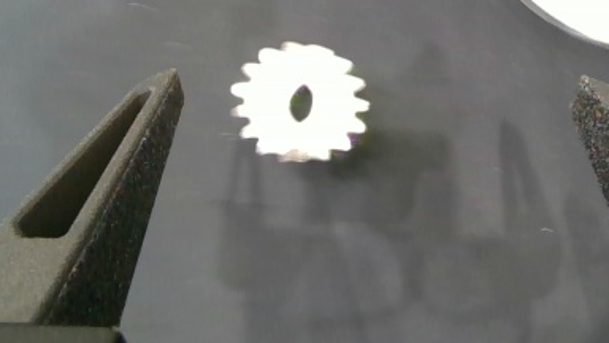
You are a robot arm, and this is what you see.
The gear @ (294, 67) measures 4 centimeters across.
